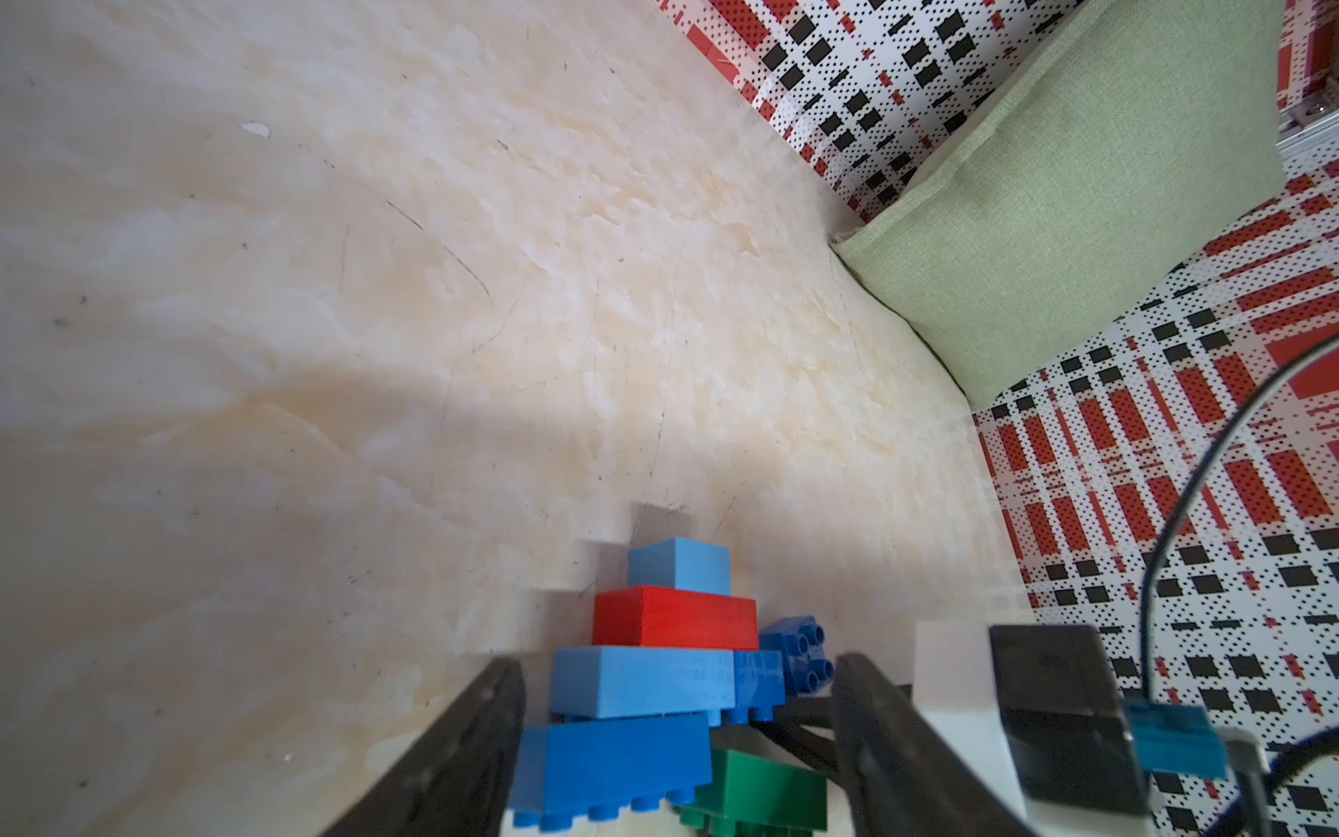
longest side of the small blue brick located at [685, 565] (meters) = 0.044
longest side of the light blue block located at [611, 681] (meters) = 0.070
the small blue brick located at [685, 565]/the light blue block located at [611, 681] farther from lens = small blue brick
